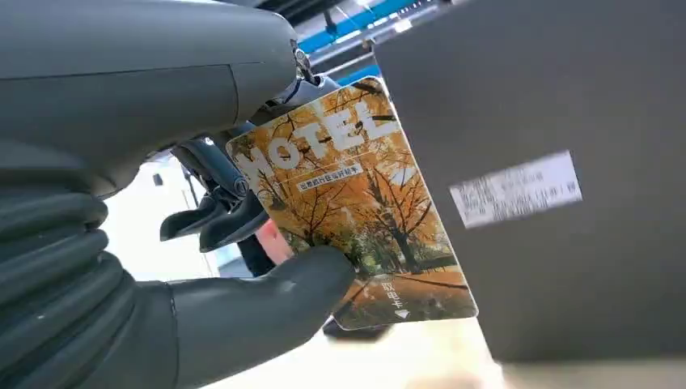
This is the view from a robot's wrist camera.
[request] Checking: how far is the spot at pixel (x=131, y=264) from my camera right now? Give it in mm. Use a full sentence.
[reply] The distance from the camera to the spot at pixel (x=131, y=264) is 509 millimeters.
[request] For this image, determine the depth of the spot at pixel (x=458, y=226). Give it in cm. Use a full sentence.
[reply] The distance between the lens and the spot at pixel (x=458, y=226) is 21.1 centimeters.
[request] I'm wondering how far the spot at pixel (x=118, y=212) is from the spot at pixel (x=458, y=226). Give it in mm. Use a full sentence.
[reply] Between the spot at pixel (x=458, y=226) and the spot at pixel (x=118, y=212), the distance is 499 millimeters.
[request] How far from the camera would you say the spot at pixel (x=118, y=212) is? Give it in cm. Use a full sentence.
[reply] From the viewpoint of this photo, the spot at pixel (x=118, y=212) is 51.3 centimeters away.
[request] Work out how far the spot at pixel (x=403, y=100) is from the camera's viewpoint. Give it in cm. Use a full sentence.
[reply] Measured from the camera, the spot at pixel (x=403, y=100) is 18.8 centimeters away.
